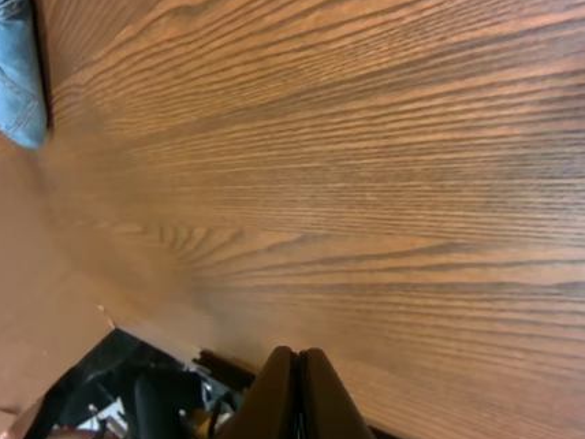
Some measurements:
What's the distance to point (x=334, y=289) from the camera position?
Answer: Measured from the camera, point (x=334, y=289) is 31.1cm away.
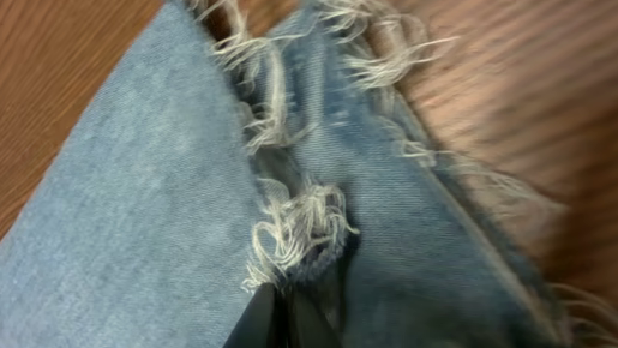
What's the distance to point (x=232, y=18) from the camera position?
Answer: Measured from the camera, point (x=232, y=18) is 12.6cm away.
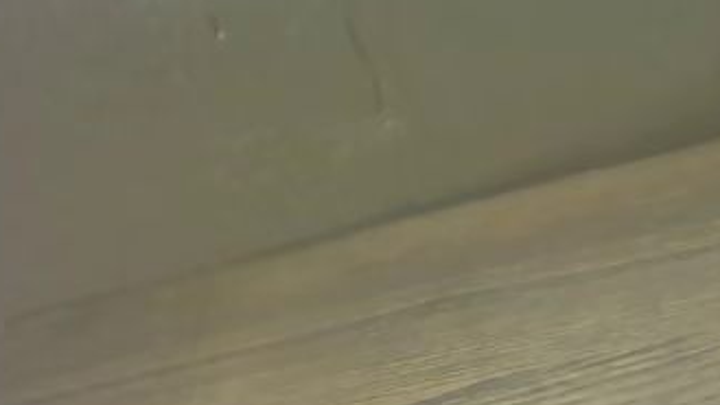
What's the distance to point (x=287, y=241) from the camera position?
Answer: Measured from the camera, point (x=287, y=241) is 68.0cm away.
